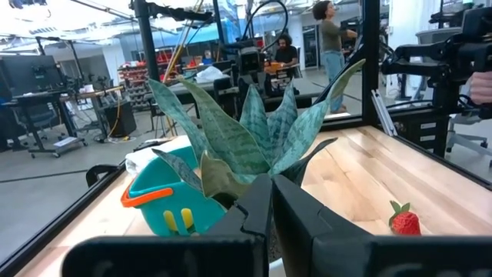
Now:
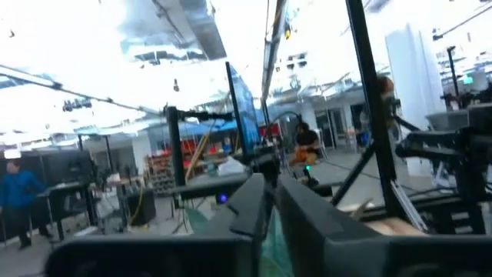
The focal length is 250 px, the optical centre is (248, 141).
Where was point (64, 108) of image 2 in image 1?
[13, 4]
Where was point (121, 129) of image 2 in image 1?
[88, 34]
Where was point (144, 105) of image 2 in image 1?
[112, 7]
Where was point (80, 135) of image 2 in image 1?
[38, 38]
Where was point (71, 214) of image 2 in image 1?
[46, 125]
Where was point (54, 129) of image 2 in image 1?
[6, 30]
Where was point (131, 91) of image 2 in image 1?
out of view
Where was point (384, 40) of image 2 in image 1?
out of view
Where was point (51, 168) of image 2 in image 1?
[12, 74]
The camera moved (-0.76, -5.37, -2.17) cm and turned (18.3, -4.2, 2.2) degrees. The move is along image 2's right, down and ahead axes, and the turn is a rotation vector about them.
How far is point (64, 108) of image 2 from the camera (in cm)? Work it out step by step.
Same point in image 1: (13, 4)
Lens distortion: small
Without the rotation = (13, 4) rotated by (-18.3, 4.2, -2.2) degrees = (63, 107)
Parallax in x = 63 − 64 = -1 px, too small to triangulate
Depth ≈ 445.2 cm
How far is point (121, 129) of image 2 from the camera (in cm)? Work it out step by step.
Same point in image 1: (88, 34)
Lens distortion: small
Without the rotation = (88, 34) rotated by (-18.3, 4.2, -2.2) degrees = (121, 127)
Parallax in y = 127 − 129 = -2 px, too small to triangulate
Depth ≈ 463.1 cm
